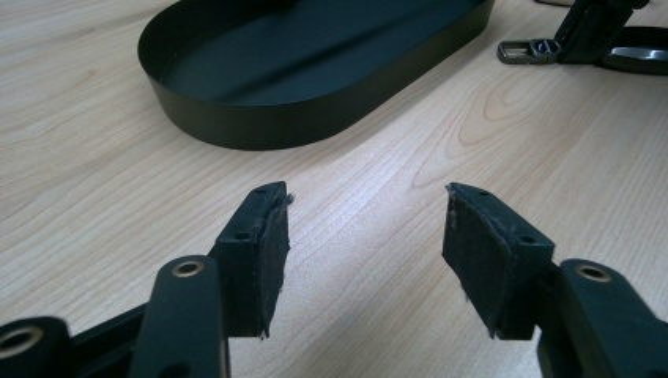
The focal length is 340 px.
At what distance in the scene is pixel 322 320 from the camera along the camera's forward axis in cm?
13.4

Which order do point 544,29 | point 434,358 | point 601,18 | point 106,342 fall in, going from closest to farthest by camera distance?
point 106,342 < point 434,358 < point 601,18 < point 544,29

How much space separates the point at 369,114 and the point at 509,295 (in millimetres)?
156

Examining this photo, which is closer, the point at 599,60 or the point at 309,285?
the point at 309,285

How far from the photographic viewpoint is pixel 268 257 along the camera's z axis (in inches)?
3.14

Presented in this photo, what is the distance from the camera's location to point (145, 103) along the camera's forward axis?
0.712ft

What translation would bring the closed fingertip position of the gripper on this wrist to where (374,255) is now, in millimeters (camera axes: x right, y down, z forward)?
(8, 22, 38)

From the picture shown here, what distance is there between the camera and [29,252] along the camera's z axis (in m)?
0.150

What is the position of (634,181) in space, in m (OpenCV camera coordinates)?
(0.157, -0.004, 0.178)

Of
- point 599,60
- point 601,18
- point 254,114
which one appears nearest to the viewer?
point 254,114

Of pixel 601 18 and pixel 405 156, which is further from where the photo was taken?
pixel 601 18

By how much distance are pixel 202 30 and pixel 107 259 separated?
0.605ft

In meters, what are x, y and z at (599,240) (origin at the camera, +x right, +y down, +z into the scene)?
(0.122, 0.023, 0.156)

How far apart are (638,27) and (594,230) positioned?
187 mm

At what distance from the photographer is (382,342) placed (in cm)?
12.9

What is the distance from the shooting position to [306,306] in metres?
0.137

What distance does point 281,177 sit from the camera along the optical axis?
7.06 inches

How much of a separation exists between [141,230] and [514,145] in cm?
20.1

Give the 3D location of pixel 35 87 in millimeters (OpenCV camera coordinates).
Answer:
(-199, -68, 226)

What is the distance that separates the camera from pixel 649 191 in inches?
6.85

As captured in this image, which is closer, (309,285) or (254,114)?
(309,285)

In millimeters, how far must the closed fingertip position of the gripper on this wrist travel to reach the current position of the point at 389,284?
46

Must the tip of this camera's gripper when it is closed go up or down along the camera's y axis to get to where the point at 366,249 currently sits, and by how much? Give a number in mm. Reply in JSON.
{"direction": "down", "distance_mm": 19}

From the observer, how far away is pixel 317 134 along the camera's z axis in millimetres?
191

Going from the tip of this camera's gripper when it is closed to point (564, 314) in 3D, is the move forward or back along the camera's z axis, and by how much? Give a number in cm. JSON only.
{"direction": "back", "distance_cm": 5.2}

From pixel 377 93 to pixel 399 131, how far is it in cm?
2.6
